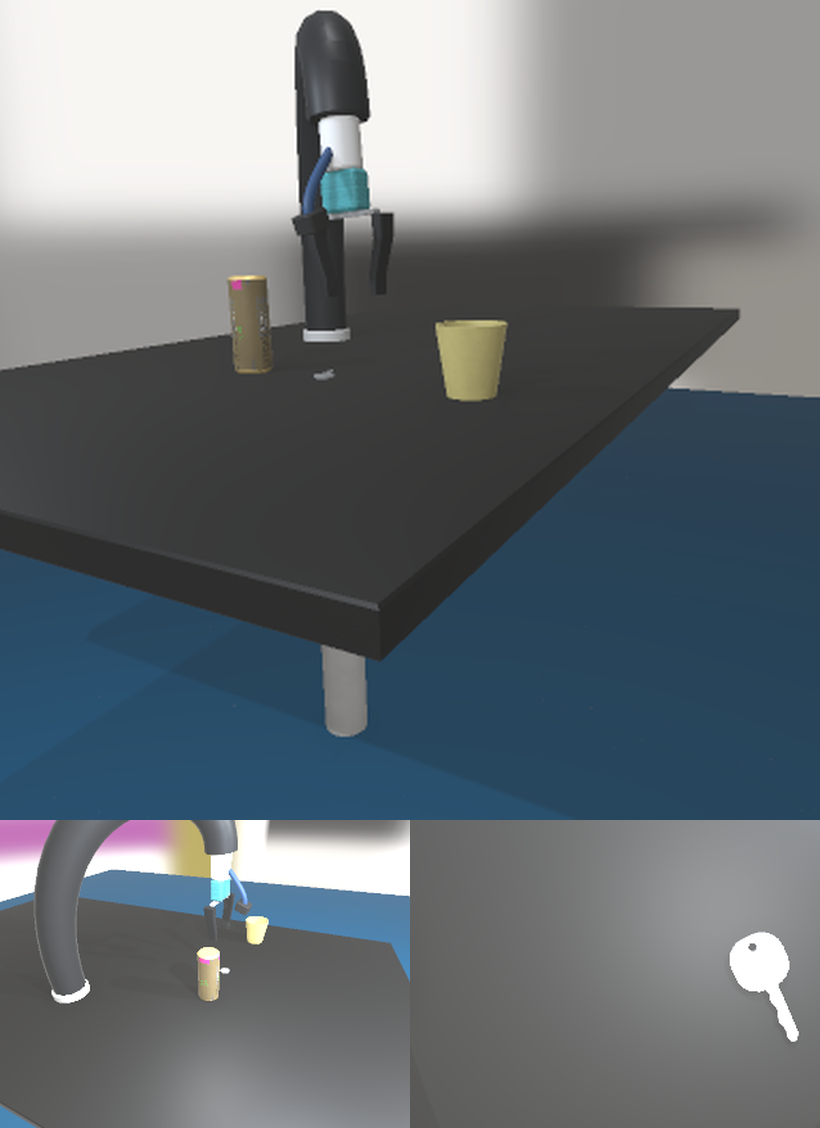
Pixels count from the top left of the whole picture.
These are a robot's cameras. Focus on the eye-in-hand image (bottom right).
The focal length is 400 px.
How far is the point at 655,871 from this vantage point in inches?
7.11

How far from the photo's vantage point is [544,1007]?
205 millimetres

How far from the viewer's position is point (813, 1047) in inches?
7.01

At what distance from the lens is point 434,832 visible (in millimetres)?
201

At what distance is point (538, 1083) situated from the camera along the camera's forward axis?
21.4 centimetres

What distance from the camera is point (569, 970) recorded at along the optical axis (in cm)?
19.8

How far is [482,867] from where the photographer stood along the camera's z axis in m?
0.199

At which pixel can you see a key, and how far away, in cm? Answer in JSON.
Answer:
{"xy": [763, 971], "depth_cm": 17.5}
